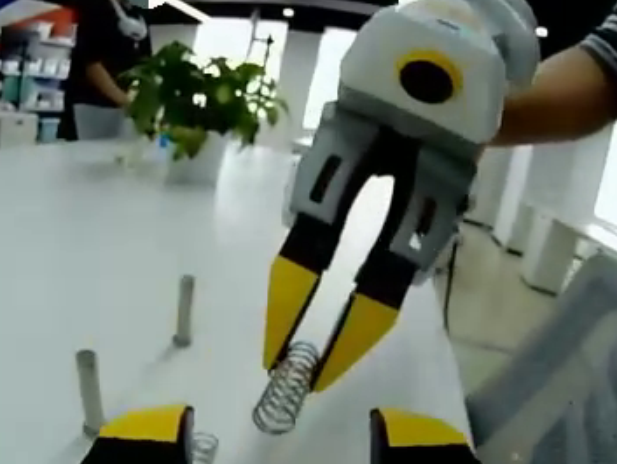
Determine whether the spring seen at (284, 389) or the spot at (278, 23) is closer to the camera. spring seen at (284, 389)
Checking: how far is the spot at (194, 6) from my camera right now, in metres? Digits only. 4.729
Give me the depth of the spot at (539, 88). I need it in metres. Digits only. 0.258
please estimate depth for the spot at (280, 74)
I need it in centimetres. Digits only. 486.3
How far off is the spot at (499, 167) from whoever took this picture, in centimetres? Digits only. 465.1
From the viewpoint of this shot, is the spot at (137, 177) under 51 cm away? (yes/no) No
